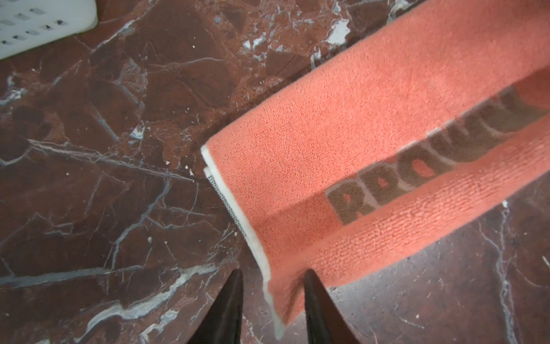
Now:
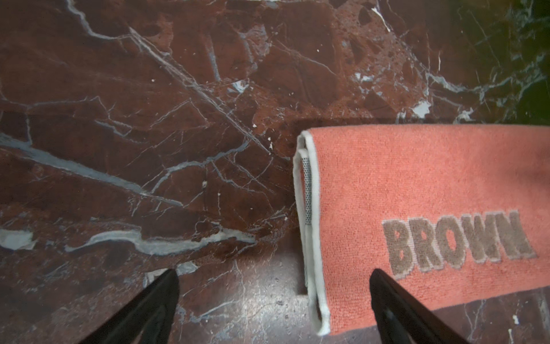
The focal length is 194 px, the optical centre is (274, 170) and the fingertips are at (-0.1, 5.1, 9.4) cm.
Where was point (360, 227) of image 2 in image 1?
[300, 210]
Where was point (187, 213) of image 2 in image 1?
[148, 271]
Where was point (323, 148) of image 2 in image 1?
[220, 156]
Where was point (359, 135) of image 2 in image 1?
[256, 117]
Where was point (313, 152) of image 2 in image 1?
[213, 166]
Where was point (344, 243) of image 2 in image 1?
[287, 234]
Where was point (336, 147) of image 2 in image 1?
[234, 147]
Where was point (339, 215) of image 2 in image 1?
[273, 209]
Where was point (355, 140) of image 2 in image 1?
[253, 126]
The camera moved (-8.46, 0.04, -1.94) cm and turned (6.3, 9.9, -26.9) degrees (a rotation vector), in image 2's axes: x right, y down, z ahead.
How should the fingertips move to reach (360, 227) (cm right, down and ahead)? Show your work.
Match in image 1: (300, 210)
Lens distortion: small
Without the rotation = (300, 210) rotated by (-6.3, -9.9, 26.9) degrees = (241, 232)
Disparity in x = 241 - 360 = -119 px
Pixels from centre = 241 - 274 = -33 px
Depth = (focal length * move right - pixels from centre * move ahead) / disparity = (194 * (-8.46) - (-33) * (-1.94)) / (-119) = (-1641.24 - 64.02) / (-119) = -1705.26 / (-119) = 14.3 cm
Right of the camera: about 6.4 cm
Down from the camera: about 3.9 cm
From the fingertips = (right, down, depth) - fingertips = (6.4, 3.9, 14.3) - (-0.1, 5.1, 9.4) = (6.5, -1.2, 4.9) cm
Would closing now pinch that exact spot? no
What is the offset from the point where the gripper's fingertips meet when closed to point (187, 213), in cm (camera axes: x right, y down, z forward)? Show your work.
Match in image 1: (148, 271)
Lens distortion: small
Without the rotation = (148, 271) rotated by (-6.3, -9.9, 26.9) degrees = (38, 225)
Disparity in x = 38 - 187 = -149 px
Pixels from centre = 38 - 274 = -236 px
Depth = (focal length * move right - pixels from centre * move ahead) / disparity = (194 * (-8.46) - (-236) * (-1.94)) / (-149) = (-1641.24 - 457.84) / (-149) = -2099.08 / (-149) = 14.1 cm
Right of the camera: about -6.3 cm
Down from the camera: about 2.9 cm
From the fingertips = (right, down, depth) - fingertips = (-6.3, 2.9, 14.1) - (-0.1, 5.1, 9.4) = (-6.2, -2.2, 4.7) cm
Would closing now pinch that exact spot? no
